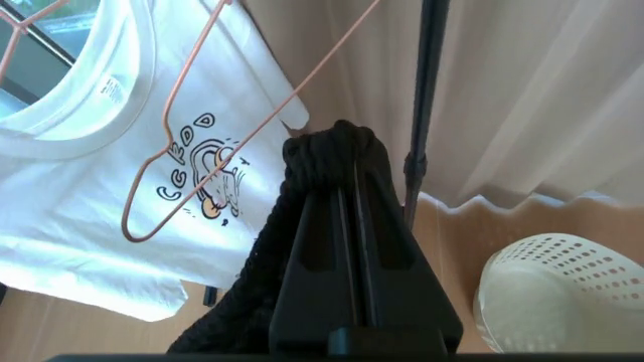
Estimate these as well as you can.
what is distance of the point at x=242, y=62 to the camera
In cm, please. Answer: Depth: 50.5 cm.
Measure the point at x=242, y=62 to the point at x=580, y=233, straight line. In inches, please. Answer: Straight line: 49.9 in.
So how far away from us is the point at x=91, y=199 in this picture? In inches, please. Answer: Around 16.2 in.
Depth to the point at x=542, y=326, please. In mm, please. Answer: I'd say 1023 mm.
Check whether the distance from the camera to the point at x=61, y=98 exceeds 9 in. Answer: yes
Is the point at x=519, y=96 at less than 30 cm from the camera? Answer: no
